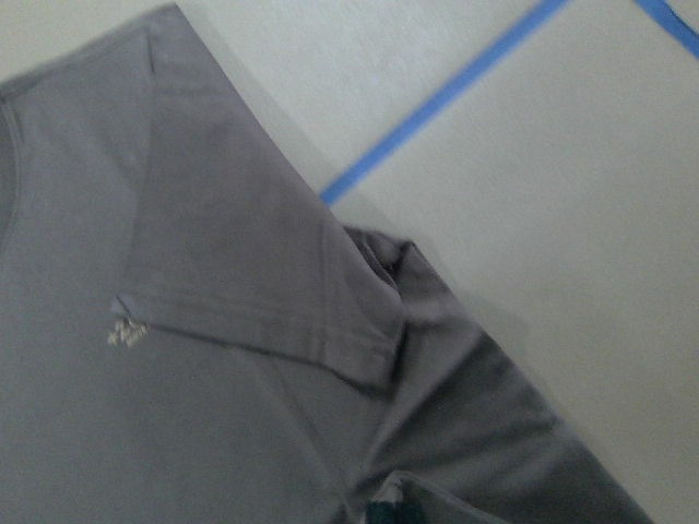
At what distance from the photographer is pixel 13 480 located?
0.300 meters

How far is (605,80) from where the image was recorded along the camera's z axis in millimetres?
250

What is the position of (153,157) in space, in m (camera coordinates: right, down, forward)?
(-0.120, -0.062, 0.306)

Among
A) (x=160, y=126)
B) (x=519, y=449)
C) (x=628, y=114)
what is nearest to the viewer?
(x=519, y=449)

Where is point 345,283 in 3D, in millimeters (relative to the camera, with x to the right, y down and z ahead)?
(-3, 12, 254)

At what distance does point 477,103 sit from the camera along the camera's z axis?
0.266 m

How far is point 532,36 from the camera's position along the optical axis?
263 mm

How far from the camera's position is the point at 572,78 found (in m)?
0.255

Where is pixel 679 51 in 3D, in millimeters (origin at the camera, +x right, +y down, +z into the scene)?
(159, -101, 243)

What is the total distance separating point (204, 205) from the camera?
0.287 meters

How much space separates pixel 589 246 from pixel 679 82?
9.0 cm

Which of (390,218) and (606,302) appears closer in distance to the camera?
(606,302)

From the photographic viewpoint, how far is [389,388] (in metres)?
0.243

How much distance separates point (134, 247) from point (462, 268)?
0.619 feet

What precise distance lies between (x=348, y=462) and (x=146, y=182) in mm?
198

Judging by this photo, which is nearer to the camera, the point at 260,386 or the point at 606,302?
the point at 606,302

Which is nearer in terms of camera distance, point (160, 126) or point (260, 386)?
point (260, 386)

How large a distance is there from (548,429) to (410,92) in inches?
7.25

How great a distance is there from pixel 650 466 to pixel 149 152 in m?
0.313

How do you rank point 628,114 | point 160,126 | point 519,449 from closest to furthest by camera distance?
point 519,449 → point 628,114 → point 160,126

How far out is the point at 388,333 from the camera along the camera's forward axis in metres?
0.245

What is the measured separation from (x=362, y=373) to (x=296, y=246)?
0.244 ft

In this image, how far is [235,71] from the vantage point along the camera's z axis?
12.10 inches
